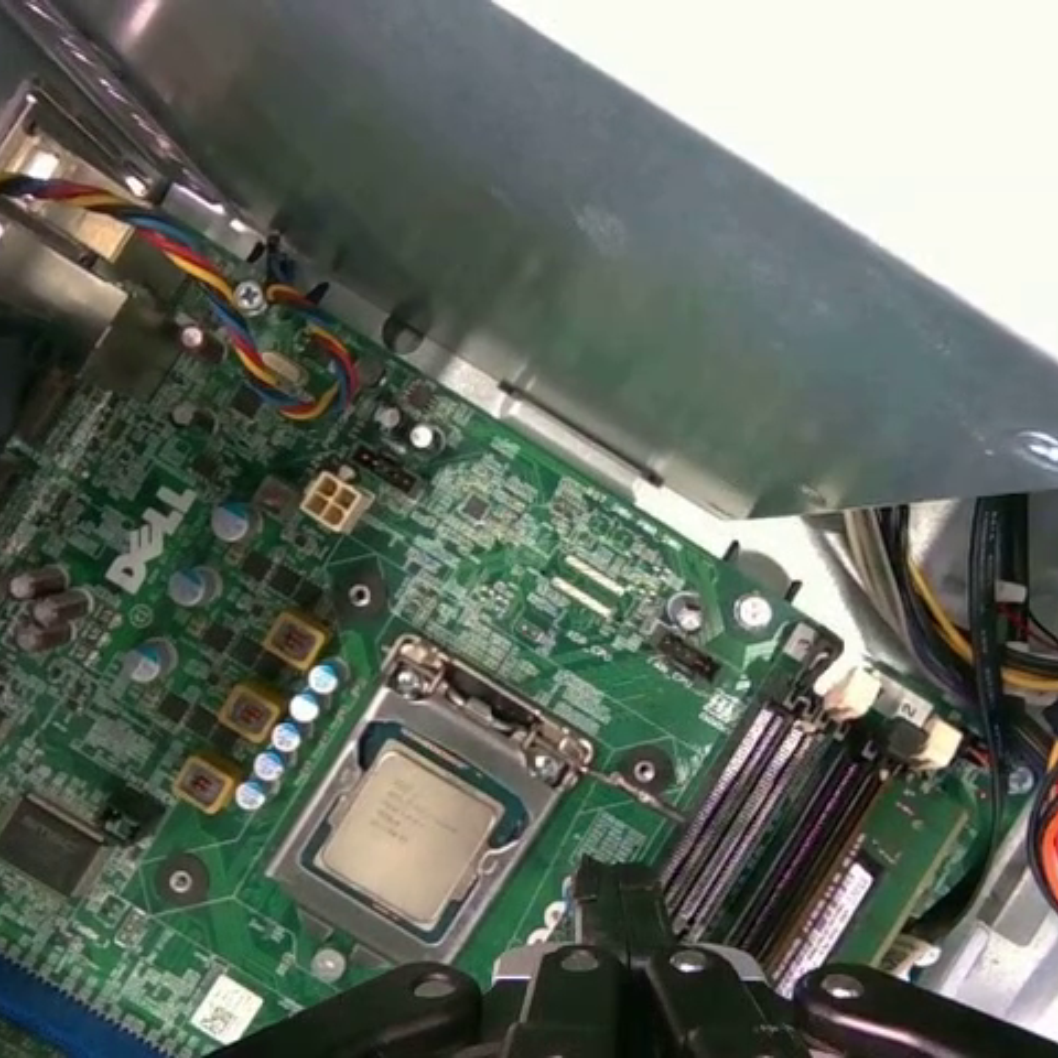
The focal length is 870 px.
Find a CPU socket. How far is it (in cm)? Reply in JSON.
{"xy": [441, 787], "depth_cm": 19.0}
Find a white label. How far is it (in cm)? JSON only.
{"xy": [225, 1012], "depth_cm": 19.4}
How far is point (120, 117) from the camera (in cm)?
16.3
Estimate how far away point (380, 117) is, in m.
0.089
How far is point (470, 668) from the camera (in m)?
0.193
